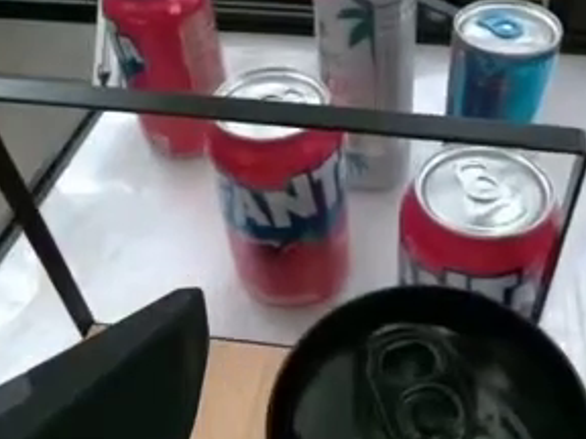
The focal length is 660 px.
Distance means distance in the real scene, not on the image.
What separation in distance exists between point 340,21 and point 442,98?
6.87 inches

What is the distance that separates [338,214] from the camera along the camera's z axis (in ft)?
1.091

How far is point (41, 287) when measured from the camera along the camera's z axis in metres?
0.407

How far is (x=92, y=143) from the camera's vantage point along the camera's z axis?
0.499 metres

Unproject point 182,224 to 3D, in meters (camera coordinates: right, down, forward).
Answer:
(-0.069, 0.003, 0.432)

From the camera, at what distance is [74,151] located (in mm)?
498

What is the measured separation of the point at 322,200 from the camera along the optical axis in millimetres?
313

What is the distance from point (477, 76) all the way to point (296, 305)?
0.155 meters

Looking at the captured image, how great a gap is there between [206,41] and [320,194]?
0.539 ft

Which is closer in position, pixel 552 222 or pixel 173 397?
pixel 173 397

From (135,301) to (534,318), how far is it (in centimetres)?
22.8

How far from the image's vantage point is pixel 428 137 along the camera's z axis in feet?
0.617

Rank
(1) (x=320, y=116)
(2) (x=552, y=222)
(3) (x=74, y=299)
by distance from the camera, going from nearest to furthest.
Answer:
1. (1) (x=320, y=116)
2. (2) (x=552, y=222)
3. (3) (x=74, y=299)

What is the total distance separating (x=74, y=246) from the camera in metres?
0.428

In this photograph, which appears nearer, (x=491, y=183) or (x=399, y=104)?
(x=491, y=183)

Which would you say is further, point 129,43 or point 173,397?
point 129,43

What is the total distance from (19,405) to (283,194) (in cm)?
23.6

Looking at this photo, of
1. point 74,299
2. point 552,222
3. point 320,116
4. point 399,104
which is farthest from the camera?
point 399,104

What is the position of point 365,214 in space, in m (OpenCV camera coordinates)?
(0.047, -0.003, 0.424)

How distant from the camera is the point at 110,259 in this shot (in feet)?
1.370

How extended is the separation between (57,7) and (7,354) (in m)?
0.395

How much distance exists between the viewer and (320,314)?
1.200 ft

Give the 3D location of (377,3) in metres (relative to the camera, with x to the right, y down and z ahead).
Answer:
(0.045, -0.113, 0.344)
